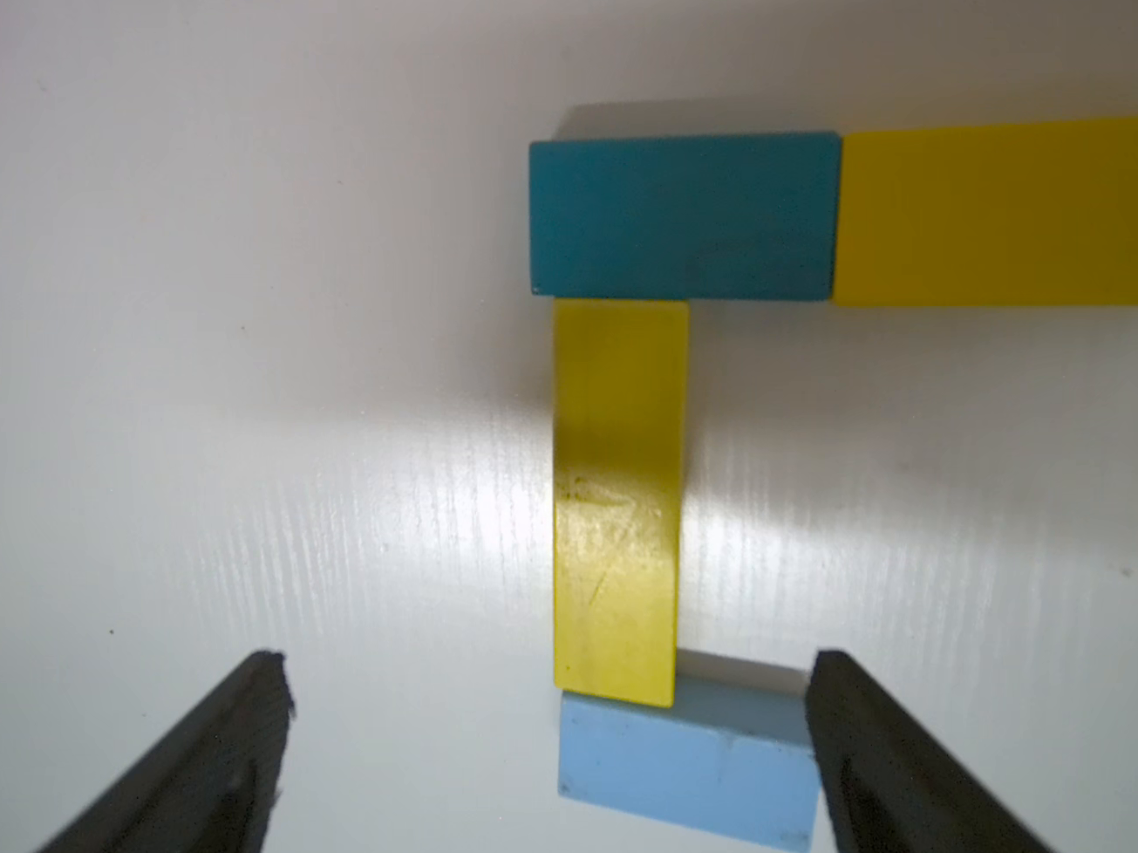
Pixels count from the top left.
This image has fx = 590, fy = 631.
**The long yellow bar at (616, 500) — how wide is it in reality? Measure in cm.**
Roughly 2.9 centimeters

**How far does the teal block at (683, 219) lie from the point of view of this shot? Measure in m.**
Roughly 0.118 meters

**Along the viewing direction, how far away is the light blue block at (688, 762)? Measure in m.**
Roughly 0.140 meters

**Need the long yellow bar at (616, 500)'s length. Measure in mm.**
Roughly 89 millimeters

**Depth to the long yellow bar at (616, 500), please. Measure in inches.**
Roughly 5.2 inches

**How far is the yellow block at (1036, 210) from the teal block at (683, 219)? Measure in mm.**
Roughly 61 millimeters

